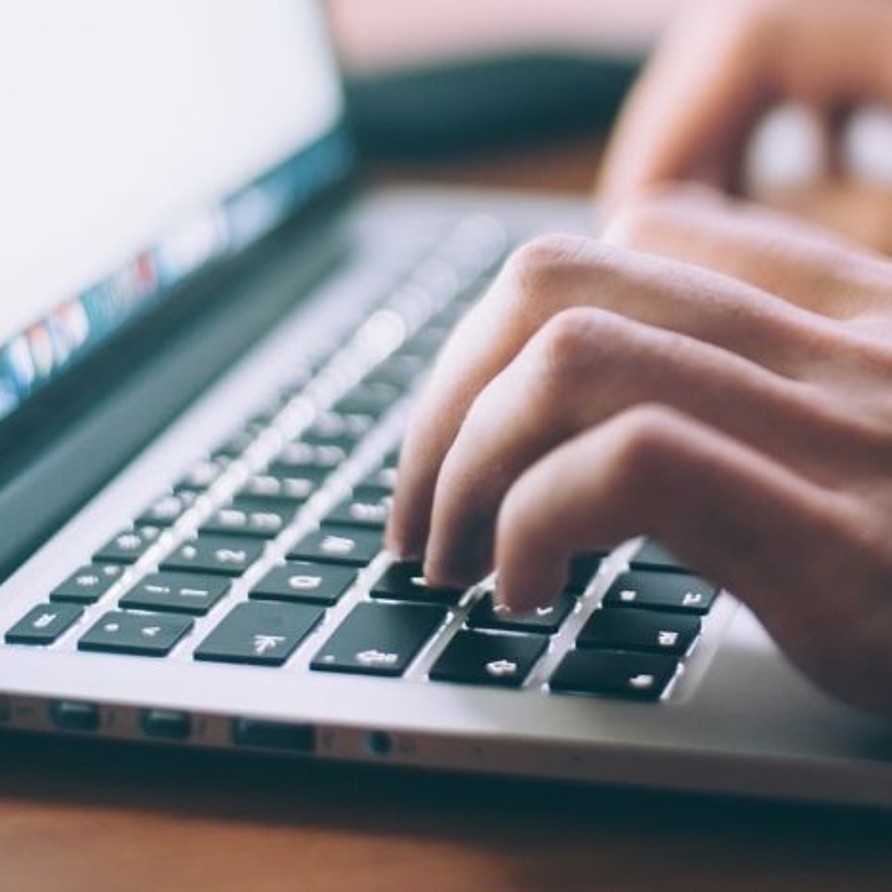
Query: depth of the laptop keyboard
(Unit: millimeters) Roughly is fine. Say it as you would aloud.
Result: four hundred ninety-one millimetres
Query: depth of the laptop hinge
(Unit: millimeters) Roughly is fine. Say it as you would aloud.
Result: five hundred fifty millimetres
Query: depth of point 241,658
(Unit: millimeters) Roughly is fine. Say it as you would aloud.
Result: four hundred fifty-nine millimetres
Query: depth of point 860,387
(Unit: millimeters) Roughly is fine. Say it as you would aloud.
Result: four hundred sixty-three millimetres
Query: depth of point 542,88
(Unit: millimeters) Roughly is fine. Say it as you would aloud.
Result: eight hundred twenty-one millimetres
Query: depth of point 504,639
(Unit: millimeters) Roughly is fine. Say it as you would aloud.
Result: four hundred sixty-two millimetres
